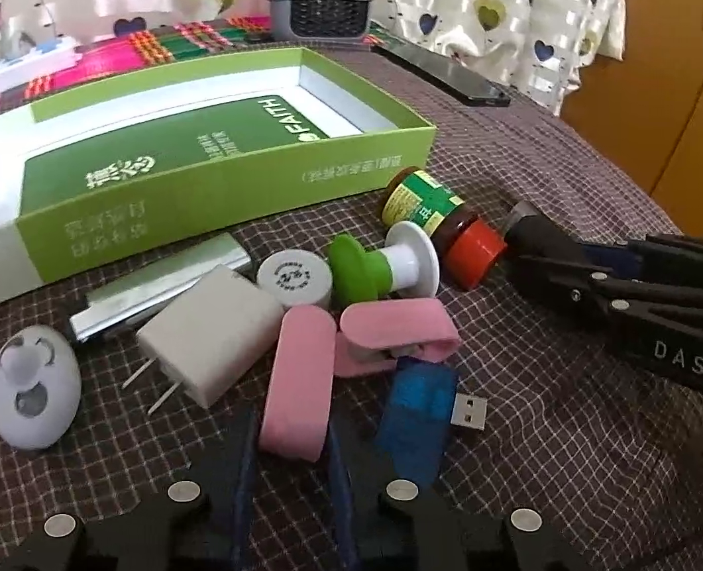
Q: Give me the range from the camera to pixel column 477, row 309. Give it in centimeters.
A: Approximately 17.2 centimeters
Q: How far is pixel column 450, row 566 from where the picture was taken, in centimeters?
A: Approximately 5.4 centimeters
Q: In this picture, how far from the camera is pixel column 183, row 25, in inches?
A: Approximately 17.2 inches
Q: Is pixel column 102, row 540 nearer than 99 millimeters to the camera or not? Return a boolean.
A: True
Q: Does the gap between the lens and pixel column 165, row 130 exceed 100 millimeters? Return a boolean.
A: True
